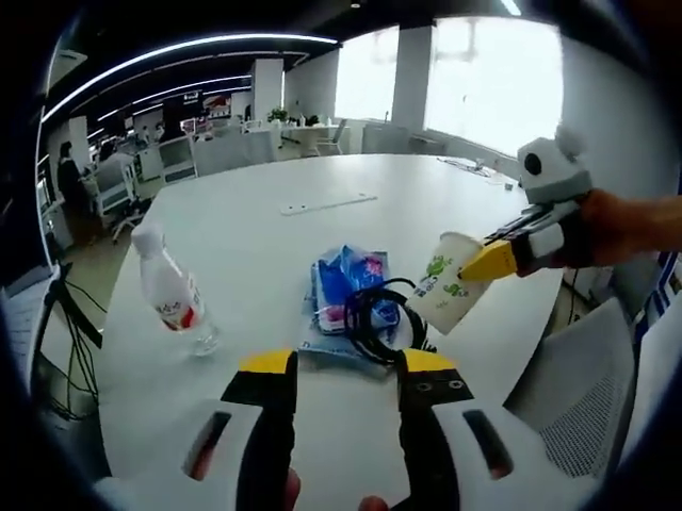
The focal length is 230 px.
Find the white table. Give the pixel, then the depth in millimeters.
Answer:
[256, 245], 430 millimeters

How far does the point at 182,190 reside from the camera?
71.5cm

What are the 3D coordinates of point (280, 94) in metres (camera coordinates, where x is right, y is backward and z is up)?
(-1.734, -4.525, 4.124)

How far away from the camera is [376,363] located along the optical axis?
0.740ft

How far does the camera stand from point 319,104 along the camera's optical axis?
4.448 m

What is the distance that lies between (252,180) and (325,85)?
15.718ft

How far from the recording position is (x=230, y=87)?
438.1cm

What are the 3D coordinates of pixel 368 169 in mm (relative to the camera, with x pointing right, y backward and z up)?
(91, -973, 386)

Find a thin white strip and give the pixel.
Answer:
(329,201)

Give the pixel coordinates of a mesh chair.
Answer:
[581,383]

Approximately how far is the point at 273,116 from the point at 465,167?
9.930ft

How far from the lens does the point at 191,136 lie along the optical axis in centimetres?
169.5

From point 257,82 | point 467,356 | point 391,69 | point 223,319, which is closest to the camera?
point 467,356

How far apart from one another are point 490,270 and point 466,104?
9.610 ft

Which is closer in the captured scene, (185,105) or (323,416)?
(323,416)

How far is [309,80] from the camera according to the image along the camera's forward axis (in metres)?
4.396

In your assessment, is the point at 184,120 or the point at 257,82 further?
the point at 257,82

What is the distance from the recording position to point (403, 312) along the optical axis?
0.319 meters

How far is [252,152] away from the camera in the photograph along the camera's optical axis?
3.373 ft

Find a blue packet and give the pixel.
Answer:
(347, 293)

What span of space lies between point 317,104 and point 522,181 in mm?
5667

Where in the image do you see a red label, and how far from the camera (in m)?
(188,318), 0.182 m

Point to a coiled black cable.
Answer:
(378, 316)
